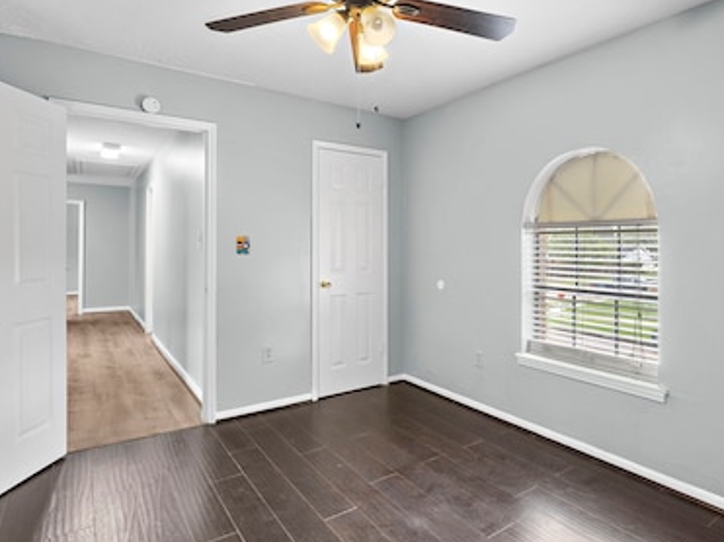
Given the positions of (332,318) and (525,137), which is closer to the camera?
(525,137)

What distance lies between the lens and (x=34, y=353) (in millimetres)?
2886

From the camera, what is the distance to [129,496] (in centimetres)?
267

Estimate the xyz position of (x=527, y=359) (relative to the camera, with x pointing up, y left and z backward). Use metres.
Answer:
(-0.62, -1.21, -3.21)

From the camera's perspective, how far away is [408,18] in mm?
1764

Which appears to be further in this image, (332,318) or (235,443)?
(332,318)

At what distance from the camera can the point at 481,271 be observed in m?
3.61

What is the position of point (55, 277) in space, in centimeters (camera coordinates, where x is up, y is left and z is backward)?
(-2, 183, -299)

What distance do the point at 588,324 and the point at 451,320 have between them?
1258mm

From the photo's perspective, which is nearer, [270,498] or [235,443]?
[270,498]

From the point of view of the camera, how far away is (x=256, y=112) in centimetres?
366

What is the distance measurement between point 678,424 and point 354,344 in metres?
2.59

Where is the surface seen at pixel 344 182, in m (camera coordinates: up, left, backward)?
(0.83, 0.13, -4.12)

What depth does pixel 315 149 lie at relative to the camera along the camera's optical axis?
393 cm

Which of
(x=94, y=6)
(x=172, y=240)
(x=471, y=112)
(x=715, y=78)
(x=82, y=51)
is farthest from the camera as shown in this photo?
(x=172, y=240)

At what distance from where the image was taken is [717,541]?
2.00 metres

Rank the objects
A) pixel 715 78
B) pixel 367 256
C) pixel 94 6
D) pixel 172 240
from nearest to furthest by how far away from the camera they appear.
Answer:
pixel 715 78
pixel 94 6
pixel 367 256
pixel 172 240

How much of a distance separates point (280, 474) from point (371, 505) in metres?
0.63

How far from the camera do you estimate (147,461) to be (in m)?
3.07

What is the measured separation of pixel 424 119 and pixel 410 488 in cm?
306

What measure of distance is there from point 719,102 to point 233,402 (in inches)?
146

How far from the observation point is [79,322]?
8068 mm

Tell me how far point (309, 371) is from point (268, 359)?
390 mm
